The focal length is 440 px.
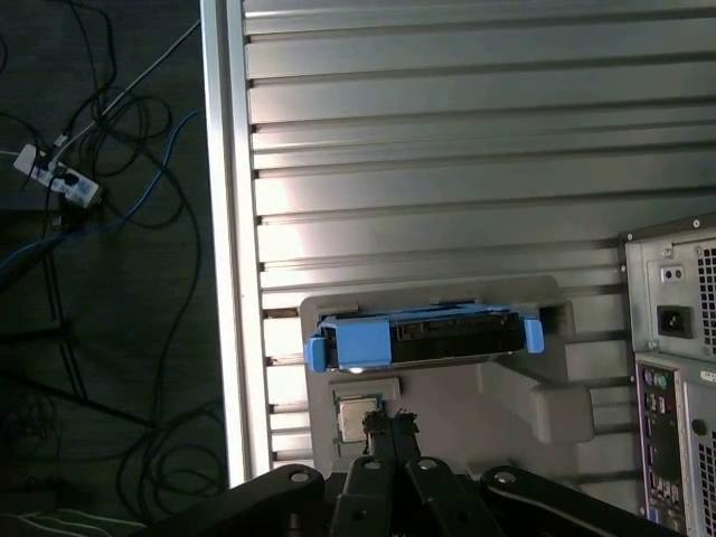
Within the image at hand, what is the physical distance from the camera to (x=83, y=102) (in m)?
1.161

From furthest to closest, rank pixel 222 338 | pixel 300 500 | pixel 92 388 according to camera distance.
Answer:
pixel 92 388 > pixel 222 338 > pixel 300 500

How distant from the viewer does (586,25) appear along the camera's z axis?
0.382 meters

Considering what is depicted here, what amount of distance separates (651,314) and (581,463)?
137 mm

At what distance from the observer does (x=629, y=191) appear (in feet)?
1.244

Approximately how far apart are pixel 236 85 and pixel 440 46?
17.8 cm

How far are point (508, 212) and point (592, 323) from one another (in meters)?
0.119

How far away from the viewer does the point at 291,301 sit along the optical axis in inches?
14.56

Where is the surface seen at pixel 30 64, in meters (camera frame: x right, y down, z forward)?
(-0.865, -0.554, 1.159)

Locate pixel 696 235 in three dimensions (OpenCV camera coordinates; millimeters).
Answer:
(240, -27, 310)

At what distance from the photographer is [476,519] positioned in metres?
0.085

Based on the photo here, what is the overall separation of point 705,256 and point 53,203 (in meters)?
1.288

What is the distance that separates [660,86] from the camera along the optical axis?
0.382 meters

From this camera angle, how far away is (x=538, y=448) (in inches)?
14.36

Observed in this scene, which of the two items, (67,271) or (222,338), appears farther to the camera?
(67,271)

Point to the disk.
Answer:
[448,341]

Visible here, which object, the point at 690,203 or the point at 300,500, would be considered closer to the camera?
the point at 300,500

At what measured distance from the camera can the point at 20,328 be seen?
1.121 m
